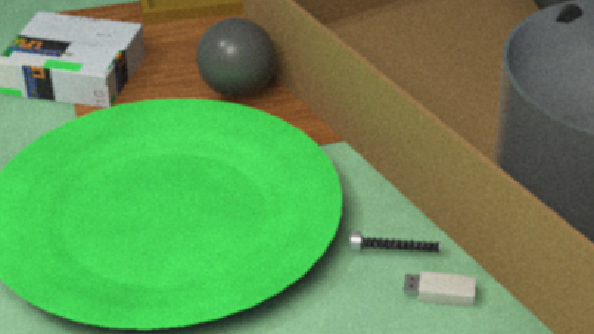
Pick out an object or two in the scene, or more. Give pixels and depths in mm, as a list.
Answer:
- box (71, 59): 810 mm
- ball (236, 58): 780 mm
- plate (161, 214): 710 mm

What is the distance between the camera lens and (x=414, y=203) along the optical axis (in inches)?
28.28

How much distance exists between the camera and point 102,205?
2.354 feet

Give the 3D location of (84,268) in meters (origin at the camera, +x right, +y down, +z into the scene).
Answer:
(-0.126, 0.060, 0.670)

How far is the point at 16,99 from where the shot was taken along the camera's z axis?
0.823 meters

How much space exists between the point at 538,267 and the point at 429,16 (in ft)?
1.108

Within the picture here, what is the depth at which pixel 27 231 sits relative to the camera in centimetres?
68.7

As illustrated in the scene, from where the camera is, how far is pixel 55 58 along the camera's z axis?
2.664 ft

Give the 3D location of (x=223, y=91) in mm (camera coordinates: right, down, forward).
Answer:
(-53, -54, 799)

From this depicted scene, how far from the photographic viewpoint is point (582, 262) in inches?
22.93

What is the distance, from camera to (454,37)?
87.9 cm

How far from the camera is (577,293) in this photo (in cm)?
59.6
